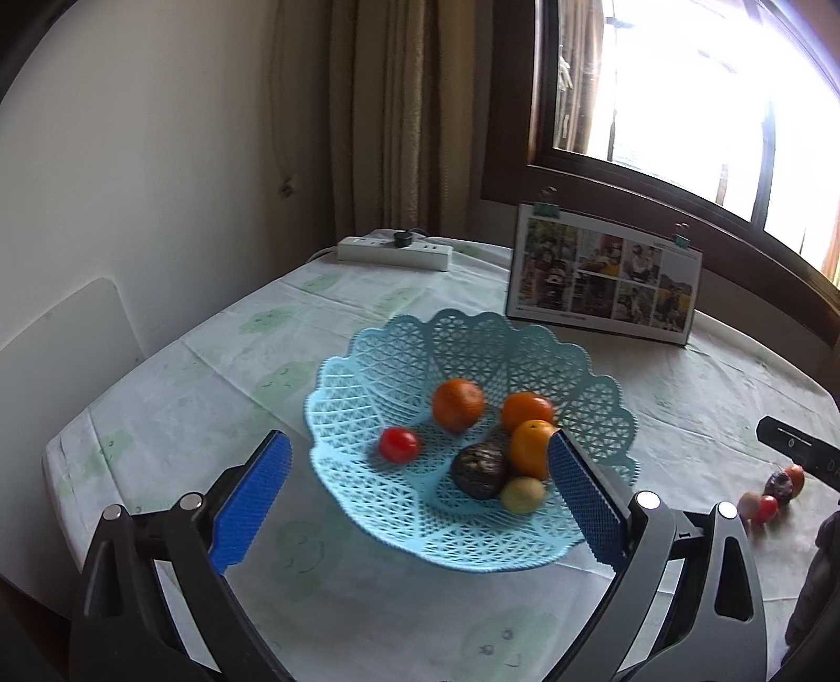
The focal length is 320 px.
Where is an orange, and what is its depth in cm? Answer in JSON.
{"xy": [459, 398], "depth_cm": 22.2}
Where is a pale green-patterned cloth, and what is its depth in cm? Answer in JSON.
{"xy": [345, 607], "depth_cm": 13.1}
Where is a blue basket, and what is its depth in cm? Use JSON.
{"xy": [412, 508], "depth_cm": 17.9}
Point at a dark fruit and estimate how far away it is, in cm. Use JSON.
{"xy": [479, 467], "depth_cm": 18.4}
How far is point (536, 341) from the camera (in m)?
0.266
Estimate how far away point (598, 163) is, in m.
0.678
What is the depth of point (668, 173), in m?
0.639
